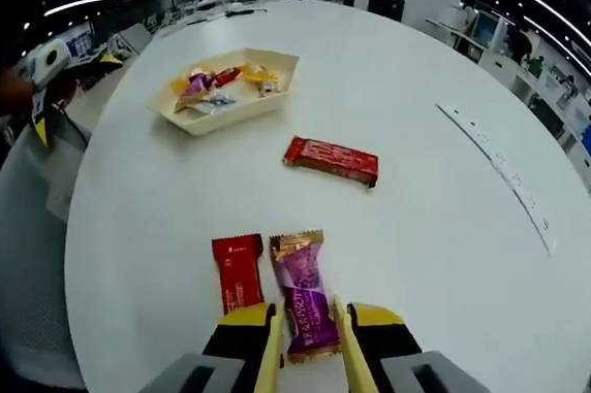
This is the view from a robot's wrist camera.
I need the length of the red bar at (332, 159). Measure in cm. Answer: approximately 8.6 cm
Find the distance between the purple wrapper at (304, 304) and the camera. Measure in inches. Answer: approximately 4.9 in
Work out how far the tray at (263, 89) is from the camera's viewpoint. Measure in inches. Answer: approximately 9.4 in
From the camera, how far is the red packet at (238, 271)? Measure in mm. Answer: approximately 137 mm
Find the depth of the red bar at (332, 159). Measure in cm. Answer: approximately 18.7 cm
